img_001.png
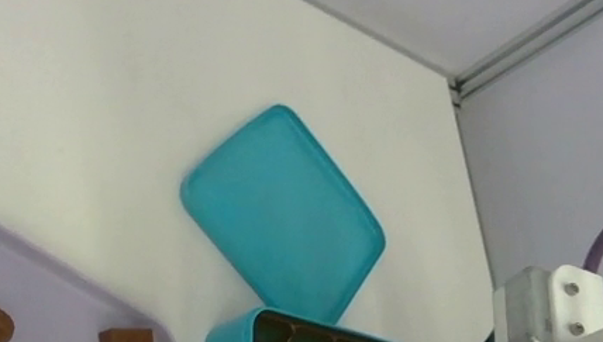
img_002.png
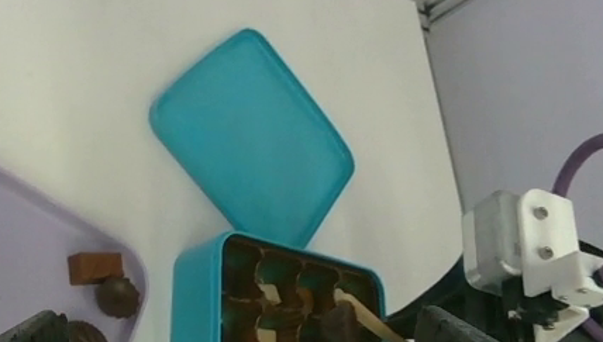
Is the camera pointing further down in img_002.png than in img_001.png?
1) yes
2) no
1)
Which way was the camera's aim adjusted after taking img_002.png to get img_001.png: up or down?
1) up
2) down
1)
